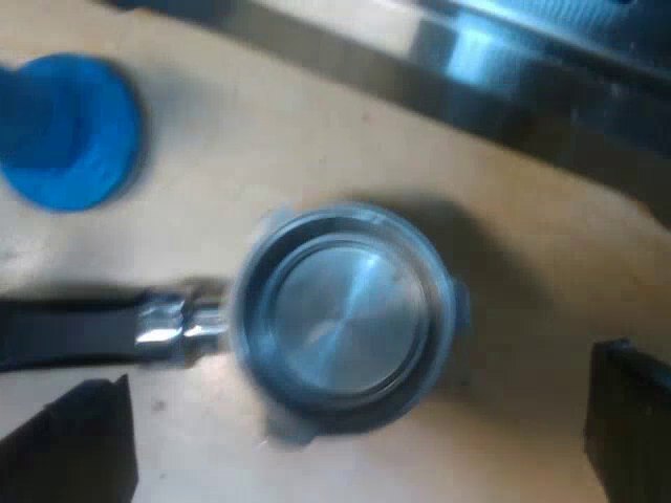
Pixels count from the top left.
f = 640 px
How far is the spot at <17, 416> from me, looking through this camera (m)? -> About 0.221 m.
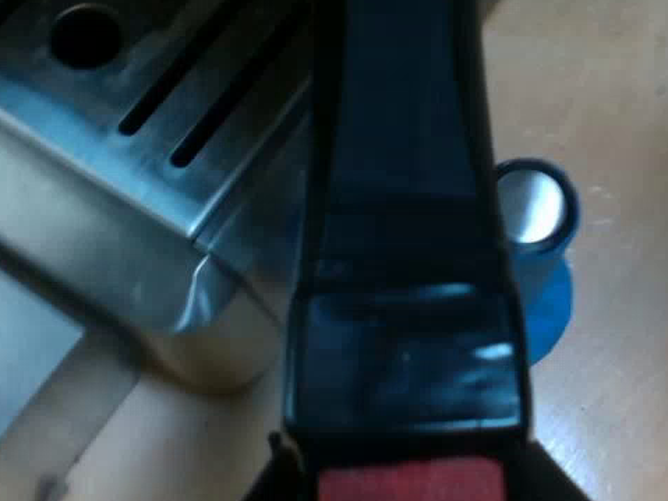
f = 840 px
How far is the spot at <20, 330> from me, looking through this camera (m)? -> About 0.198 m.
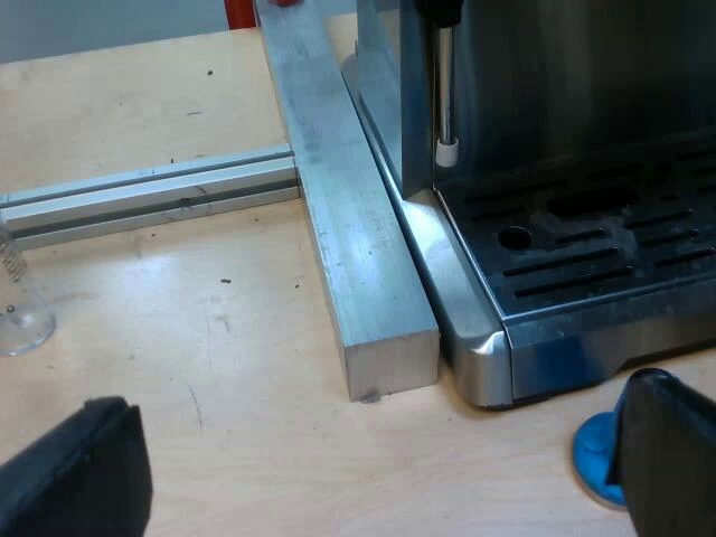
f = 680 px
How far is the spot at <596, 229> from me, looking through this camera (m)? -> About 0.383 m.
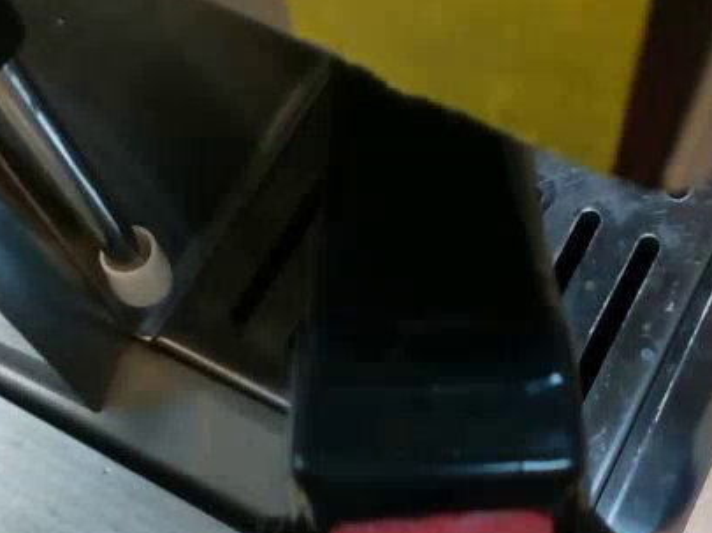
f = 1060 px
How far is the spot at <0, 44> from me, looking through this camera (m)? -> About 0.159 m.
